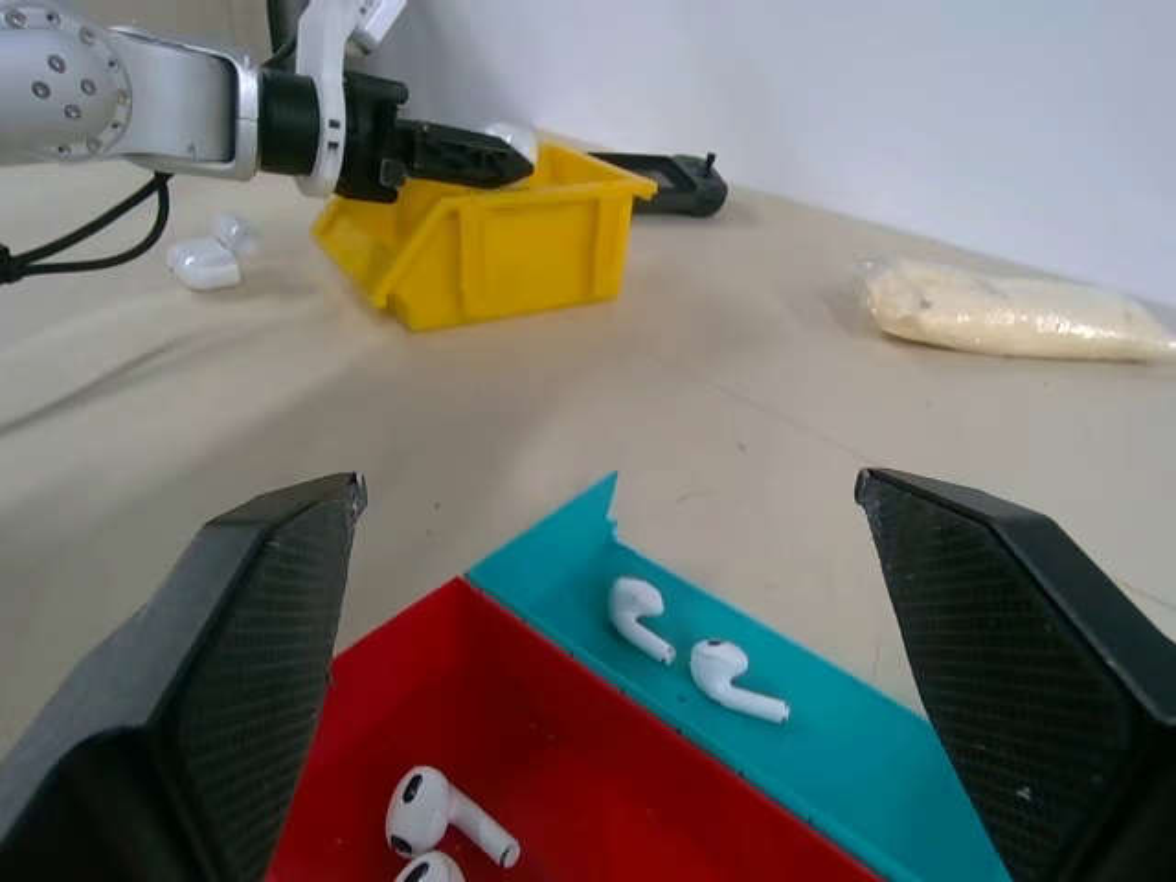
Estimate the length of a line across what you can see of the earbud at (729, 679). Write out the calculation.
True span ≈ 2.7 cm
Edges: (700, 644), (761, 717)
Apparent span = sqrt((761 - 700)^2 + (717 - 644)^2) = 95 px
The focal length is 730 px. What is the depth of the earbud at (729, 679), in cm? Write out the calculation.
Depth = focal length * true span / apparent span = 730 * 2.7 / 95 = 20.7 cm
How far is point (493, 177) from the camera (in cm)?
40.3
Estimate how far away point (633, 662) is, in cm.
23.0
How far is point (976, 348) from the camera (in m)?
0.457
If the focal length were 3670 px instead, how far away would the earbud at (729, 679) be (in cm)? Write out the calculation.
Depth = focal length * true span / apparent span = 3670 * 2.7 / 95 = 104.3 cm
